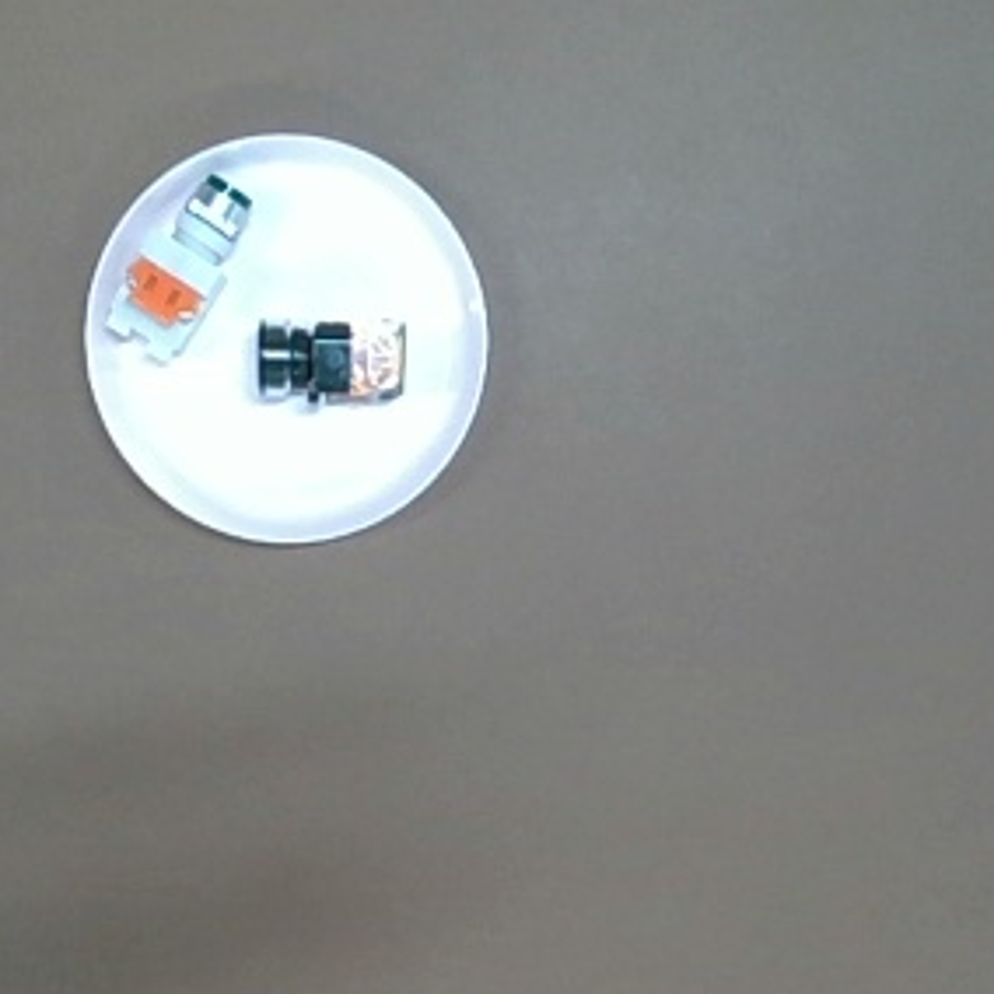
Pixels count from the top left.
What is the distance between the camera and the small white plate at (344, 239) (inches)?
About 24.8 inches.

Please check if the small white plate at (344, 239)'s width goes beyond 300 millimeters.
No.

